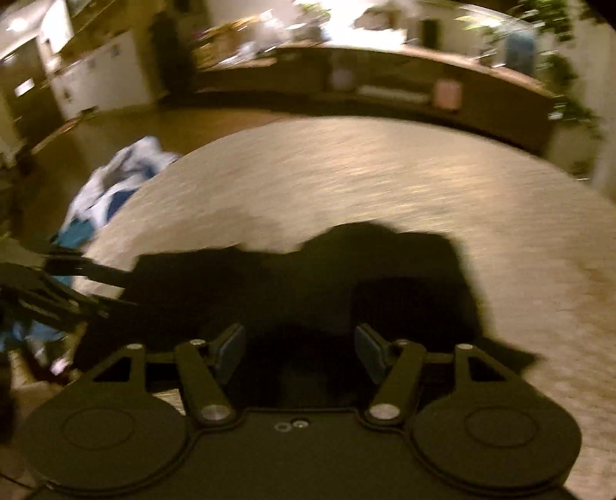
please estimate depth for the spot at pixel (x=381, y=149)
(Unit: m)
about 0.438 m
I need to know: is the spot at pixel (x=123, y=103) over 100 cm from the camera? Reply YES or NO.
YES
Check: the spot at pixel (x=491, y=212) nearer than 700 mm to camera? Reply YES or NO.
YES
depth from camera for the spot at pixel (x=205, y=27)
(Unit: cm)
about 157.3 cm
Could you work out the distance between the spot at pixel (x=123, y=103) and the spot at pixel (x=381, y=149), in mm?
about 3322 mm
